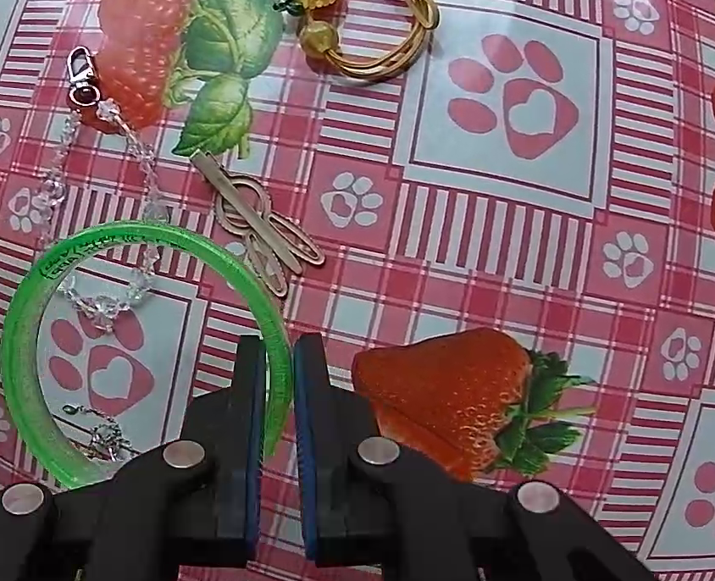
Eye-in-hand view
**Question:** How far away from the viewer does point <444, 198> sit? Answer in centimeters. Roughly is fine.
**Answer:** 17 centimeters

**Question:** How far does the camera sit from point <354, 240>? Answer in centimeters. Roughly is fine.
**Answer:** 17 centimeters

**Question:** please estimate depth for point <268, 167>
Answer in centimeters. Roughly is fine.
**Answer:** 18 centimeters

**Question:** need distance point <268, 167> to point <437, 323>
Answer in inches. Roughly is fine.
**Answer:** 3 inches

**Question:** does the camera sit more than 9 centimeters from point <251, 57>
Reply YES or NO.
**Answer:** YES

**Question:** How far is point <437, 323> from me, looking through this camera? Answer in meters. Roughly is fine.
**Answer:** 0.17 meters

